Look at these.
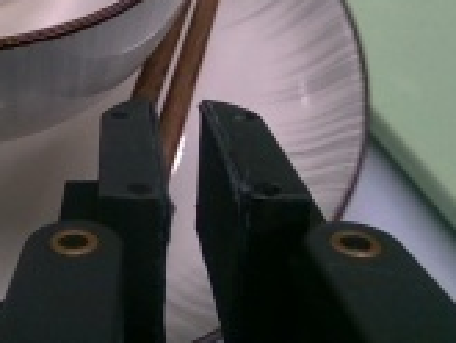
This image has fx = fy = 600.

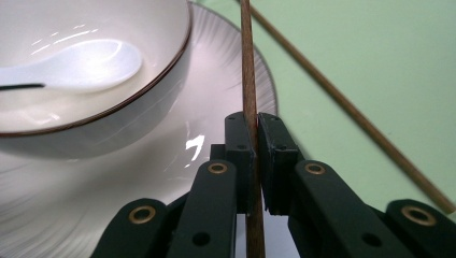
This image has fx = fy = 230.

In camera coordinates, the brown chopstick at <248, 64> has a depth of 12.5 cm.
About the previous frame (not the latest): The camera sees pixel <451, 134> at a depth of 20.8 cm.
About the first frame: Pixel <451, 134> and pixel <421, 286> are 14.9 cm apart.
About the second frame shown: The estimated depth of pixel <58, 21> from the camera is 14.3 cm.
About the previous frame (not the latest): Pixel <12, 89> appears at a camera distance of 9.7 cm.
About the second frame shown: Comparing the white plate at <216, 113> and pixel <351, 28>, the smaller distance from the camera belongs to the white plate at <216, 113>.
